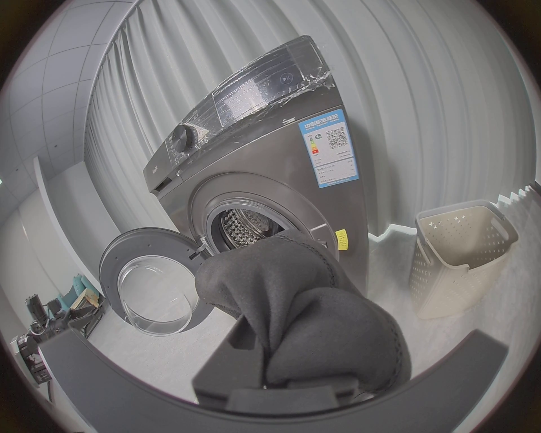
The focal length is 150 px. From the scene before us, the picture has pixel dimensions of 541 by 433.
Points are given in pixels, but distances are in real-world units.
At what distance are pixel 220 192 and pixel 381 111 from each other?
0.82m

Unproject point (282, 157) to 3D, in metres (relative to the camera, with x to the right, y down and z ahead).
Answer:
(0.019, -0.098, 0.236)

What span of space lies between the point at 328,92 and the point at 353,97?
0.56 m

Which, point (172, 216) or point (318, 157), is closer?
point (318, 157)

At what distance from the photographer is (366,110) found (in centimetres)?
49.4

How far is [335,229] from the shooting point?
27.8 centimetres

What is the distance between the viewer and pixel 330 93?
15.8cm

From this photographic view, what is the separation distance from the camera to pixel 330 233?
291 mm

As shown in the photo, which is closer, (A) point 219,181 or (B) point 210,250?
(A) point 219,181

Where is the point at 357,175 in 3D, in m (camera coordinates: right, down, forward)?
(0.138, -0.065, 0.209)

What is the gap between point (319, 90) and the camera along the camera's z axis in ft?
0.52

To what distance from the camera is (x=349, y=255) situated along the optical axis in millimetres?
300

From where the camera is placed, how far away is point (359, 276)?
1.062 feet

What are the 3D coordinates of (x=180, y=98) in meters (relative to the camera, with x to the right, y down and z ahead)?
(-0.590, -0.764, 0.690)

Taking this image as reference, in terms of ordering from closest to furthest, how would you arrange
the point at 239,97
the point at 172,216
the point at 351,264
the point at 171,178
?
the point at 239,97 < the point at 351,264 < the point at 171,178 < the point at 172,216

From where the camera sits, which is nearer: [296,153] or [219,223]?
[296,153]

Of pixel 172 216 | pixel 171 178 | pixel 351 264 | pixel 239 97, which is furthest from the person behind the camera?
pixel 172 216

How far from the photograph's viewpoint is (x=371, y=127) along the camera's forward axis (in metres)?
0.53

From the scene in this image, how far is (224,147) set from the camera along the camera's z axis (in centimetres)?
25.5

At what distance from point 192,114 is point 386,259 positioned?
996mm

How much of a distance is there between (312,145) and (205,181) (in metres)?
0.25

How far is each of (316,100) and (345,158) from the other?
0.10m

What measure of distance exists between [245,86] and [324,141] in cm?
15.4
